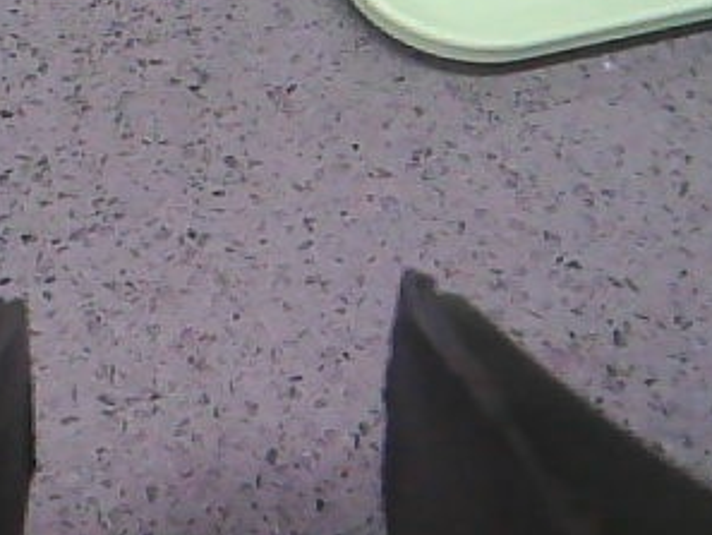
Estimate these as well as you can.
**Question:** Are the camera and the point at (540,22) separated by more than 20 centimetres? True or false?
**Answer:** True

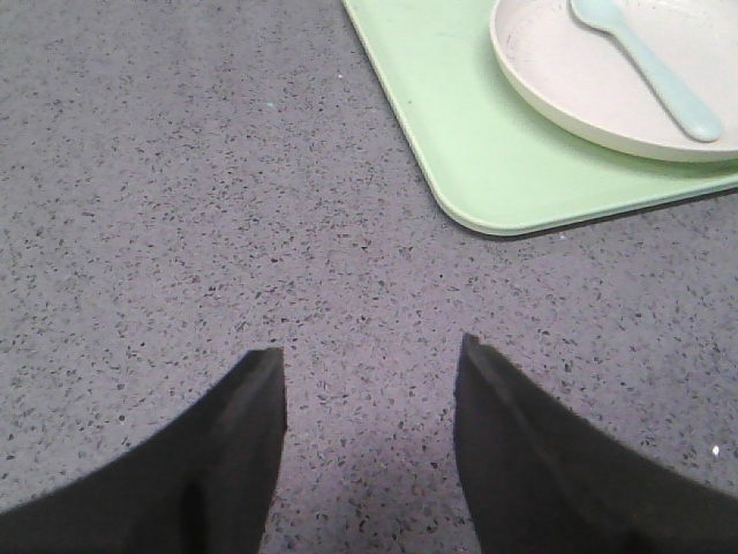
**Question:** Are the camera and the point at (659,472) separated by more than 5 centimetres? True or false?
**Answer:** True

